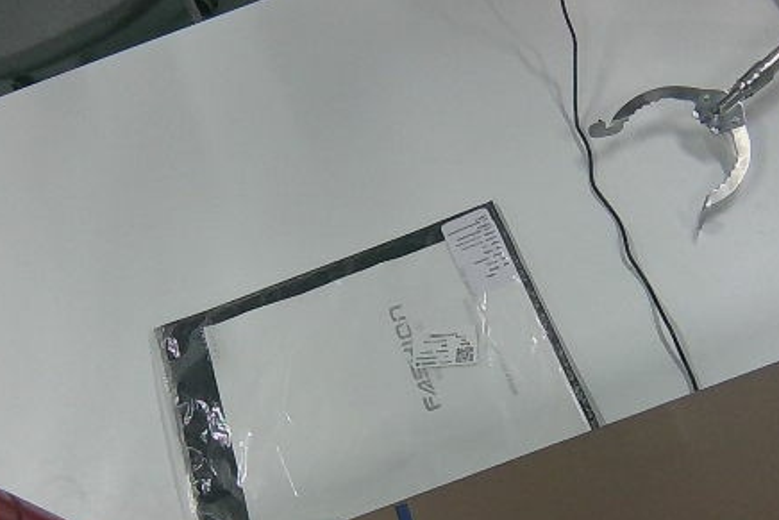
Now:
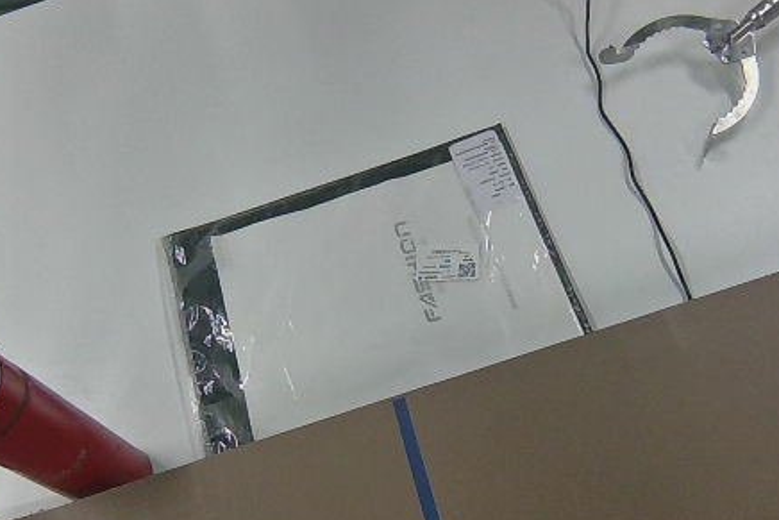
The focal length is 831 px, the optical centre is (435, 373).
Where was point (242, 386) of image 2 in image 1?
[240, 484]
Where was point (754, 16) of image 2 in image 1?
[743, 86]
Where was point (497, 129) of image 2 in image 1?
[489, 207]
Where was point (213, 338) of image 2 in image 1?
[209, 434]
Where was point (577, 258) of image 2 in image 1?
[576, 338]
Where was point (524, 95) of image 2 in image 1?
[515, 171]
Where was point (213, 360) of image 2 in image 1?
[210, 456]
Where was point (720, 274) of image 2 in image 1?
[722, 354]
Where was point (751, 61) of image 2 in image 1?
[741, 131]
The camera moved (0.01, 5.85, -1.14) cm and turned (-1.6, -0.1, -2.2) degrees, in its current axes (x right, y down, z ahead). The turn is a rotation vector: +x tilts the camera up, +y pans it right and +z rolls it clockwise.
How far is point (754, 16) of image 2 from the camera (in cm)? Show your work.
Same point in image 1: (743, 86)
Lens distortion: small
With the camera's turn undone = (743, 86) rotated by (1.6, 0.1, 2.2) degrees = (759, 72)
Parallax in y = 72 - 16 = 56 px
Pixels from centre = 72 - 373 = -301 px
Depth = (focal length · move down - pixels from centre · move ahead) / parallax = (831 · 5.85 - (-301) · (-1.14)) / 56 = (4861.35 - 343.14) / 56 = 4518.21 / 56 = 80.7 cm
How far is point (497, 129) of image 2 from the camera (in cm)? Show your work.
Same point in image 1: (489, 207)
Lens distortion: small
With the camera's turn undone = (489, 207) rotated by (1.6, 0.1, 2.2) degrees = (498, 185)
Parallax in y = 185 - 129 = 56 px
Pixels from centre = 185 - 373 = -188 px
Depth = (focal length · move down - pixels from centre · move ahead) / parallax = (831 · 5.85 - (-188) · (-1.14)) / 56 = (4861.35 - 214.32) / 56 = 4647.03 / 56 = 83.0 cm
